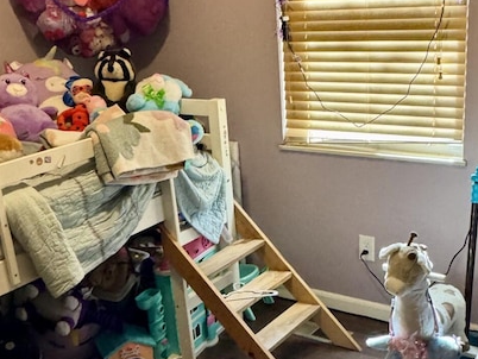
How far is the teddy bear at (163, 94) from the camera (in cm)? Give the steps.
Edges: (131, 93), (191, 97)
Real size ~ 24.6 cm
Size in the image = sqrt((191 - 131)**2 + (97 - 93)**2) = 60 px
Focal length ~ 680 px
Distance from the camera = focal length * real size / size in the image = 680 * 24.6 / 60 = 278.8 cm
